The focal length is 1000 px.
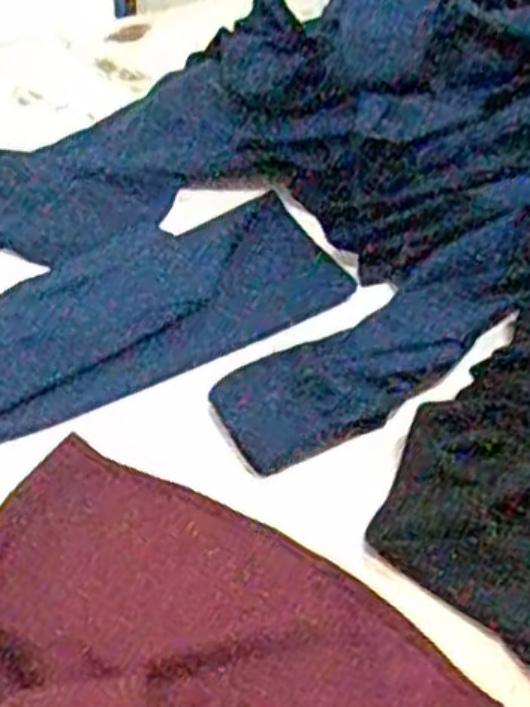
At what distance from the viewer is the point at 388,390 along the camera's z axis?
675mm

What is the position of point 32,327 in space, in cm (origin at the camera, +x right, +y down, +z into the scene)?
(-17.6, -1.9, 74.7)

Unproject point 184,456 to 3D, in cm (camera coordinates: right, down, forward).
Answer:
(-5.1, 6.6, 63.3)

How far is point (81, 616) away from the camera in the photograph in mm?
517

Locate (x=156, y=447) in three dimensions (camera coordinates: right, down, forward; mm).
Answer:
(-70, 61, 639)

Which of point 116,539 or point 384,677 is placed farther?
point 116,539

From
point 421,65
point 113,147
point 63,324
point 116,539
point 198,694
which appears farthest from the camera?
point 113,147

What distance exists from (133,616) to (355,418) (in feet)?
0.71

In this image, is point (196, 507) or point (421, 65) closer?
point (196, 507)

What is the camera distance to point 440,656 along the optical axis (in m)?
0.51

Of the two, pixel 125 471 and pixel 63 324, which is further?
pixel 63 324

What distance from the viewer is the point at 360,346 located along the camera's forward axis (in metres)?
0.69

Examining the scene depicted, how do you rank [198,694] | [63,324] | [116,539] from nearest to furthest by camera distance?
[198,694] → [116,539] → [63,324]

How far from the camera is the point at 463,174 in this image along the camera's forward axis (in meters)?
0.77

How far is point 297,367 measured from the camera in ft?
2.26

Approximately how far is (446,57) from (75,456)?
46.8 cm

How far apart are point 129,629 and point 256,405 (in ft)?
0.66

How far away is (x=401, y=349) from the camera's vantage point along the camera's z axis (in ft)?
2.27

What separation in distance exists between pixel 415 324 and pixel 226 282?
6.59 inches

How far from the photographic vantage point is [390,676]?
1.638ft

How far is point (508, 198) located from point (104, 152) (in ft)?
1.30

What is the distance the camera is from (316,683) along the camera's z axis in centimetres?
49.7

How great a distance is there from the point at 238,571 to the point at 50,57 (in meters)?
0.86
